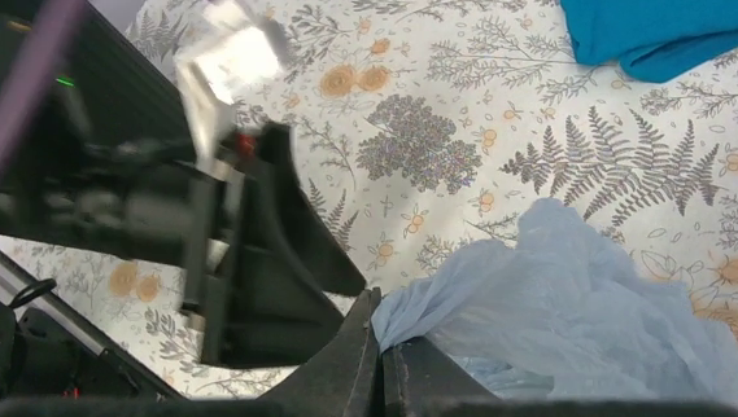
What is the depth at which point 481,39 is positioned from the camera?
0.52 meters

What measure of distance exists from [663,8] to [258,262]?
0.38 meters

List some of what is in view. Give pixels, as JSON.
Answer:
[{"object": "film", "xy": [583, 306]}]

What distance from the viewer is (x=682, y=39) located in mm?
426

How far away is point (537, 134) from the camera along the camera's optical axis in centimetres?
46.1

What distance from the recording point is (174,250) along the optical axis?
287 mm

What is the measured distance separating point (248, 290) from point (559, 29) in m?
0.37

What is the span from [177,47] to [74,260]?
28.7cm

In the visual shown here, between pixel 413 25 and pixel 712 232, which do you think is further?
pixel 413 25

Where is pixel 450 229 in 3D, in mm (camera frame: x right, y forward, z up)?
(67, 458, -18)

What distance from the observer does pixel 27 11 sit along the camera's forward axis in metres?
0.40

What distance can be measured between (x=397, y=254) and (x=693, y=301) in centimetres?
22.0

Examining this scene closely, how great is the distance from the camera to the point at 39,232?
0.28 m

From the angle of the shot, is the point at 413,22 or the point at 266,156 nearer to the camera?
the point at 266,156

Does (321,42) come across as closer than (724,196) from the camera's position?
No

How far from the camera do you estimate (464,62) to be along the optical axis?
52.1 cm

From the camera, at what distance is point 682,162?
404 mm

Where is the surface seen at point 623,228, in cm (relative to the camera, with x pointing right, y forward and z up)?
(18.5, 40.1, -1.5)
